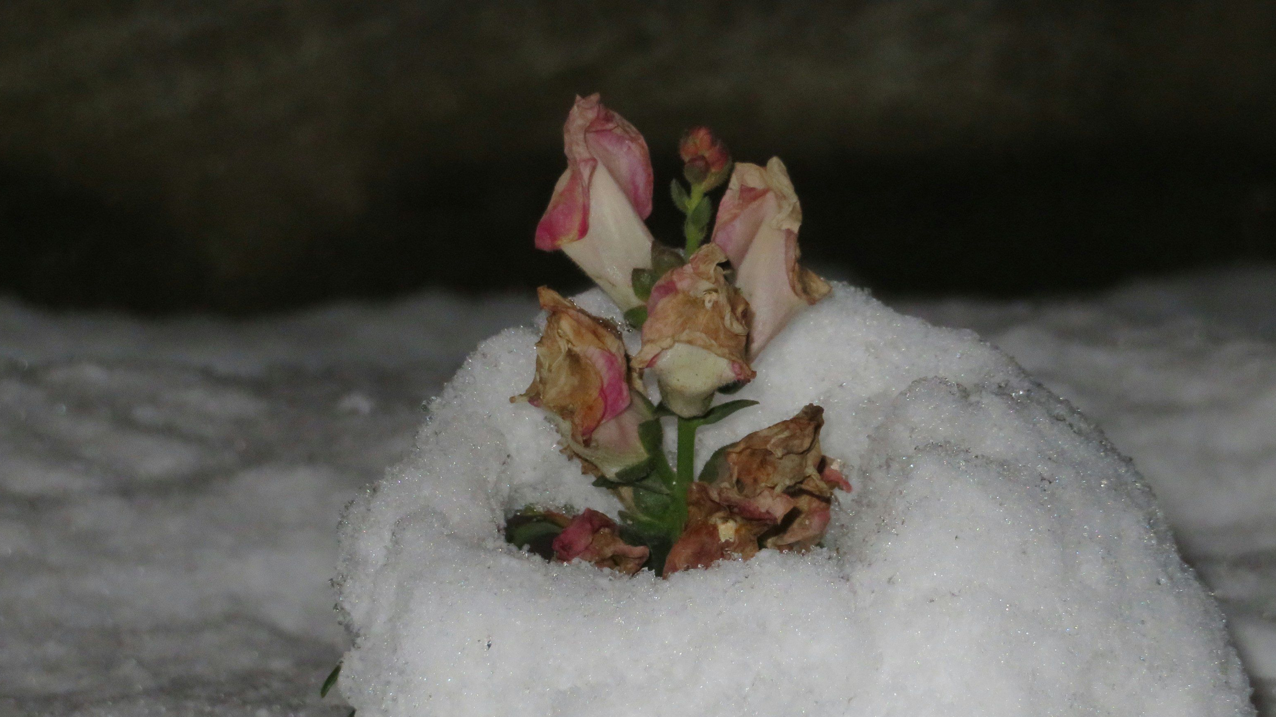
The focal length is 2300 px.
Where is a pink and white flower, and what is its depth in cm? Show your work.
Location: (603, 201)
Edge pixels: (596, 95), (623, 310)
Apparent size = √((623 - 596)² + (310 - 95)²) = 217 px
True size ≈ 3.7 cm
Depth = focal length × true size / apparent size = 2300 × 3.7 / 217 = 39.2 cm
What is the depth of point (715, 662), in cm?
36.5
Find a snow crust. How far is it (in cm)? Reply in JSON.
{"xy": [795, 687], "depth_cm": 36.5}
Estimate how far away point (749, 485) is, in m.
0.381
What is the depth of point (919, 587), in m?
0.372
